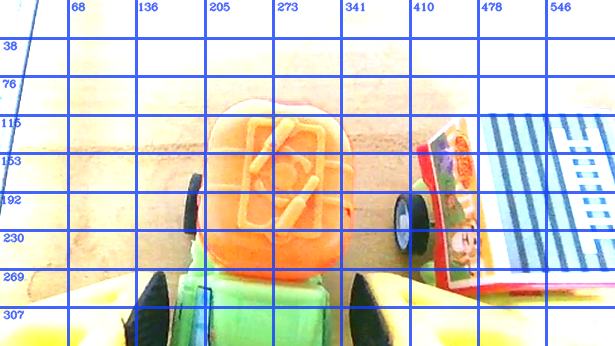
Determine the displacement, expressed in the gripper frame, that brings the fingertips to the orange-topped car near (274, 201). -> Right: 0.2 centimetres, up: 2.0 centimetres and back: 0.5 centimetres
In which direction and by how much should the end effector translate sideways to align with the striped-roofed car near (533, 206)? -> Right: 4.3 centimetres
